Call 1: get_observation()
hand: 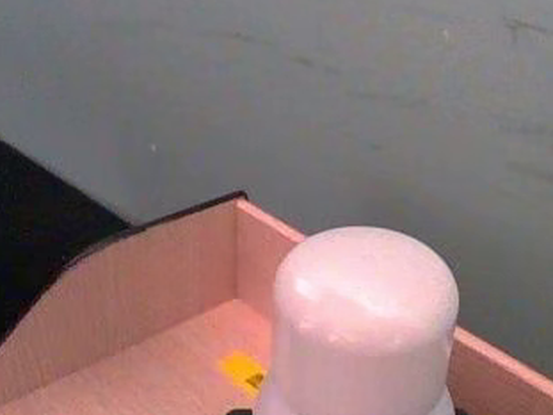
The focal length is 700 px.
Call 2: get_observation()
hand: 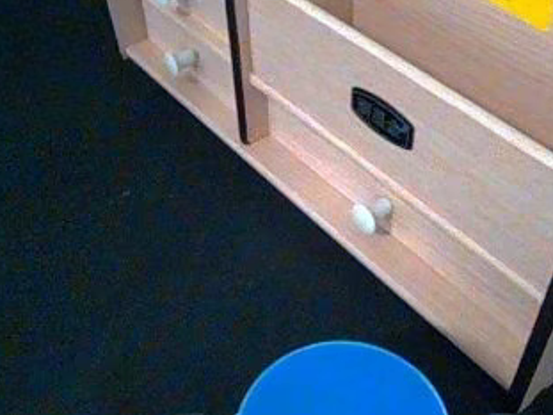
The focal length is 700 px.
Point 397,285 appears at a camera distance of 264 mm.
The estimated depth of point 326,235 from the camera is 292 mm.
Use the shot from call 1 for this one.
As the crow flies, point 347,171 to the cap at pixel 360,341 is 272 mm.
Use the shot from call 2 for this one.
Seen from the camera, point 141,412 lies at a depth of 239 mm.
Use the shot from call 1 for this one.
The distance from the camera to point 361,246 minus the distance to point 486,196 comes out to -192 mm.
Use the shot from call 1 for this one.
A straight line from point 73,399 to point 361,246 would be 197 mm long.
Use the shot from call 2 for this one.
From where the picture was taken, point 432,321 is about 254 mm away.
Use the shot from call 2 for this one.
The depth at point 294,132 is 305 mm.
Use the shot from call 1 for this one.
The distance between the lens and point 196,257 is 321 mm.
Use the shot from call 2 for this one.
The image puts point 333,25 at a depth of 238 mm.
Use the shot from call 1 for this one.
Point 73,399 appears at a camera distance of 285 mm.
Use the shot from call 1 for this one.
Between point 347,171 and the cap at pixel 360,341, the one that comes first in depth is the cap at pixel 360,341.
